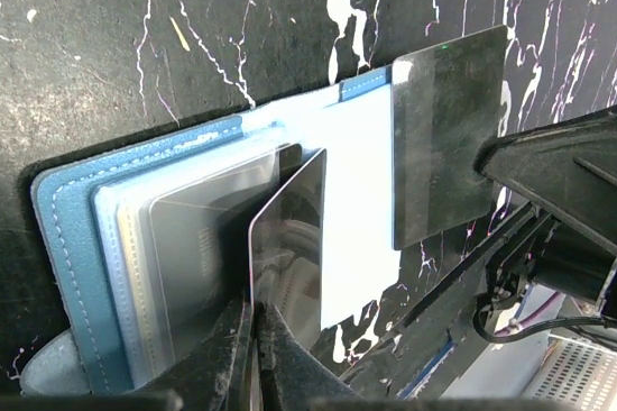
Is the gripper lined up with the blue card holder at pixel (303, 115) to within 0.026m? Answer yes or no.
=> No
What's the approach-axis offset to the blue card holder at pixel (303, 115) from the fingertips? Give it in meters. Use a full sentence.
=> The forward offset of the blue card holder at pixel (303, 115) from the gripper's fingertips along the approach axis is 0.048m.
